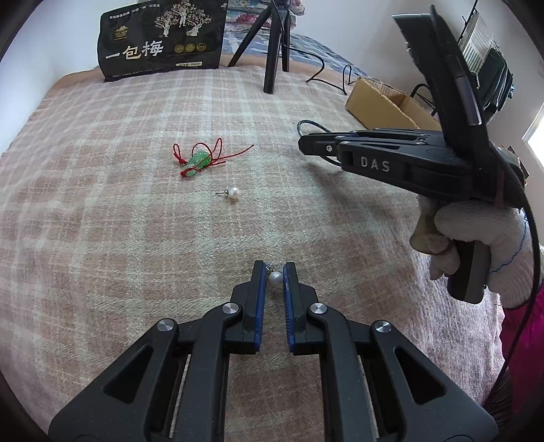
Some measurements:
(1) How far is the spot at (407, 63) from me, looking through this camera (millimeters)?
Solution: Approximately 1270 millimeters.
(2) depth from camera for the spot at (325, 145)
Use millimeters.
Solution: Approximately 159 millimeters.
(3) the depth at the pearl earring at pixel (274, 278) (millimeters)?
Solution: Approximately 124 millimeters.
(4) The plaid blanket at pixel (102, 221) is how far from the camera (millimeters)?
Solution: Approximately 115 millimeters.
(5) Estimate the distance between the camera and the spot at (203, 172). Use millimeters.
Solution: Approximately 161 millimeters.
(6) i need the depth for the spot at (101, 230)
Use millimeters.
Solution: Approximately 112 millimeters.
